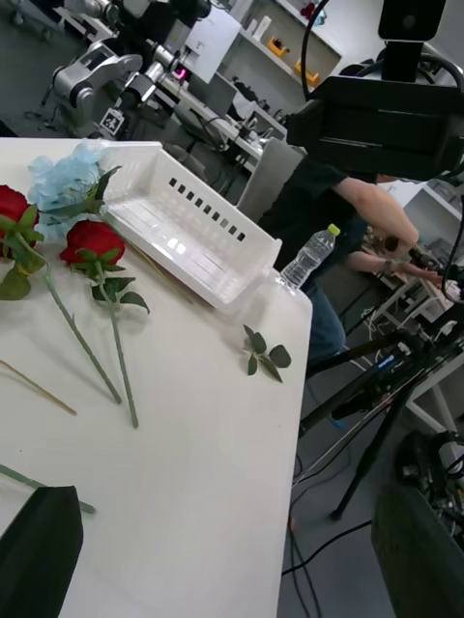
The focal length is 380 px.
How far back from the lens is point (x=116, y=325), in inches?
Around 19.9 in.
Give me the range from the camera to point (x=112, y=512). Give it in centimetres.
Depth: 34.0 cm.
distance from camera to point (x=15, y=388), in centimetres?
I'd say 36.8 cm.
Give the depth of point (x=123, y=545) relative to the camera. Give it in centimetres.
The camera is 32.6 cm from point (x=123, y=545).
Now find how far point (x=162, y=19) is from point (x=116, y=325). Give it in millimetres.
My estimate is 1955 mm.
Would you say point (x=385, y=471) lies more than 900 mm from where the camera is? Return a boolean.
True
